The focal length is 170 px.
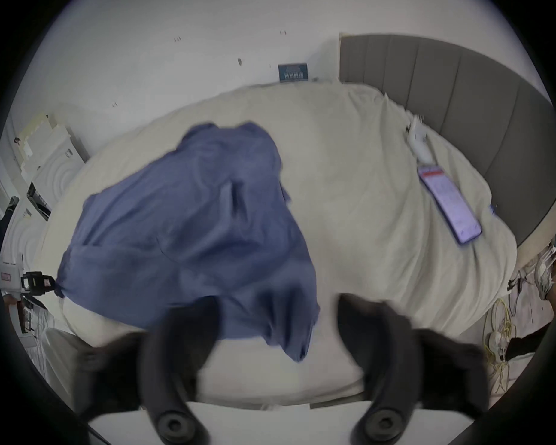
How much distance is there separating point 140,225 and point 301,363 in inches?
13.48

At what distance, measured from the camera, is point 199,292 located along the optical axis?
19.1 centimetres

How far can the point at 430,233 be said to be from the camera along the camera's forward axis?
0.576 ft

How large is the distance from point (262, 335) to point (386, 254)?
6.81 inches

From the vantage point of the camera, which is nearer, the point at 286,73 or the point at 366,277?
the point at 366,277

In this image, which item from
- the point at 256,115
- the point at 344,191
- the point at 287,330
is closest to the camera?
the point at 287,330

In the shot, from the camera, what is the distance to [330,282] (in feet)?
0.573

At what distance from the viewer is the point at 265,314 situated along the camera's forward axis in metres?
0.170

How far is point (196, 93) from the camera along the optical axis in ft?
2.597

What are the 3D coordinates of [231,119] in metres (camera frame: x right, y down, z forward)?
(-0.135, -0.294, 0.421)

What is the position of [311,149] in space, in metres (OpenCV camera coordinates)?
(0.062, -0.136, 0.296)

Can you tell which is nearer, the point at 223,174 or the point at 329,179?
the point at 329,179

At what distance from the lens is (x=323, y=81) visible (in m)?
0.603

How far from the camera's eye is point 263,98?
509mm

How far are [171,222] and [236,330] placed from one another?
183 mm

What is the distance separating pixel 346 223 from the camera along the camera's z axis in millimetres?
209

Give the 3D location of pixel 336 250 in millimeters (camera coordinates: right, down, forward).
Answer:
(69, 33, 193)

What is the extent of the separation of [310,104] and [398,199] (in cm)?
38.3

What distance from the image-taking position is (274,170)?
26.6 cm

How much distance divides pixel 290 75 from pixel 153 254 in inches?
44.69

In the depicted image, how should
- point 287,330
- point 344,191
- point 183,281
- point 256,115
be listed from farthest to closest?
1. point 256,115
2. point 344,191
3. point 183,281
4. point 287,330

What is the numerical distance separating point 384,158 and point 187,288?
0.386 meters

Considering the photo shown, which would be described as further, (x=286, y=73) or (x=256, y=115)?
(x=286, y=73)
